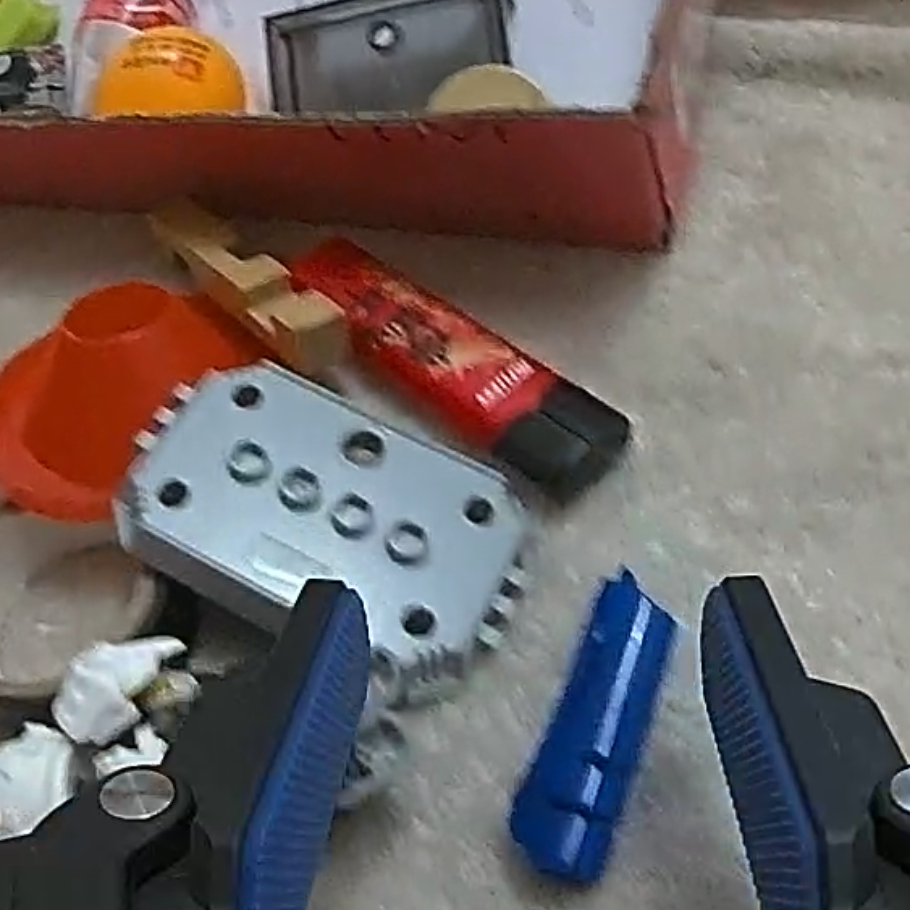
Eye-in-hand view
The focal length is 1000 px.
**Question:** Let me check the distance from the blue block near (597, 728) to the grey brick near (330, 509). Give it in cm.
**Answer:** around 5.6 cm

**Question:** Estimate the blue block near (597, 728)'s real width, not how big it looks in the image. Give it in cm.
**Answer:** around 1.4 cm

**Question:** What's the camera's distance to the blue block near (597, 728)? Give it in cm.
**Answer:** around 13.4 cm

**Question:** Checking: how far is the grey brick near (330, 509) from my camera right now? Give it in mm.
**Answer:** around 157 mm

